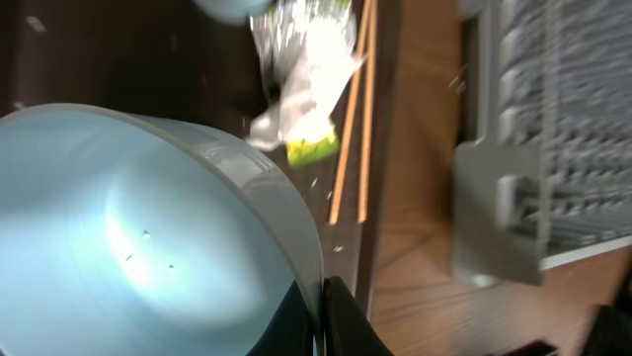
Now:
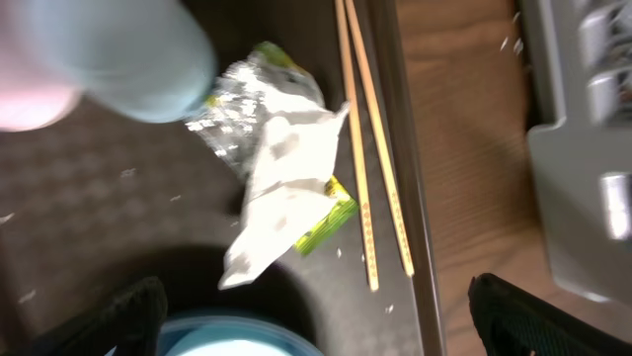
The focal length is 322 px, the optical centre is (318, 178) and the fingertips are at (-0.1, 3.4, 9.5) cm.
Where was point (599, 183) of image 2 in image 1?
[497, 185]
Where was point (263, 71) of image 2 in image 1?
[320, 7]
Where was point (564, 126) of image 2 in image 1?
[482, 142]
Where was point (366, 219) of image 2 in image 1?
[342, 161]
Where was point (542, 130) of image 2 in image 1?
[466, 146]
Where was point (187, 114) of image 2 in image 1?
[252, 11]
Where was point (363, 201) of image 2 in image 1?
[344, 145]
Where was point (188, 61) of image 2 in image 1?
out of view
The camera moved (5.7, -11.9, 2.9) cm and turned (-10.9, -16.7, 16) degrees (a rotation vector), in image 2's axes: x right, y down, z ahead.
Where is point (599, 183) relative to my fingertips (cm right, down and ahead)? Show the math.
In image 1: (497, 185)
Lens distortion: small
Without the rotation = (497, 185) rotated by (10.9, 16.7, -16) degrees = (641, 37)
Parallax in y = 37 - 183 = -146 px
Pixels from centre = 37 - 178 = -141 px
Depth = (focal length * move down - pixels from centre * move ahead) / parallax = (322 * (-11.9) - (-141) * 2.9) / (-146) = (-3831.8 - (-408.9)) / (-146) = -3422.9 / (-146) = 23.4 cm
Right of the camera ≈ 20.8 cm
Down from the camera ≈ 0.3 cm
From the fingertips = (right, down, depth) - fingertips = (20.8, 0.3, 23.4) - (-0.1, 3.4, 9.5) = (20.9, -3.1, 13.9) cm
Between the fingers? no
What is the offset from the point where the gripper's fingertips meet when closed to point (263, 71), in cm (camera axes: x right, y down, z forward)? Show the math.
In image 1: (320, 7)
Lens distortion: small
Without the rotation = (320, 7) rotated by (10.9, 16.7, -16) degrees = (357, -93)
Parallax in y = -93 - 71 = -164 px
Pixels from centre = -93 - 178 = -271 px
Depth = (focal length * move down - pixels from centre * move ahead) / parallax = (322 * (-11.9) - (-271) * 2.9) / (-164) = (-3831.8 - (-785.9)) / (-164) = -3045.9 / (-164) = 18.6 cm
Right of the camera = (x - centre x) * depth / focal length = (263 - 318) * 18.6 / 322 = -3.2 cm
Down from the camera = (y - centre y) * depth / focal length = (71 - 178) * 18.6 / 322 = -6.2 cm
From the fingertips = (right, down, depth) - fingertips = (-3.2, -6.2, 18.6) - (-0.1, 3.4, 9.5) = (-3.1, -9.6, 9.1) cm
Between the fingers? no
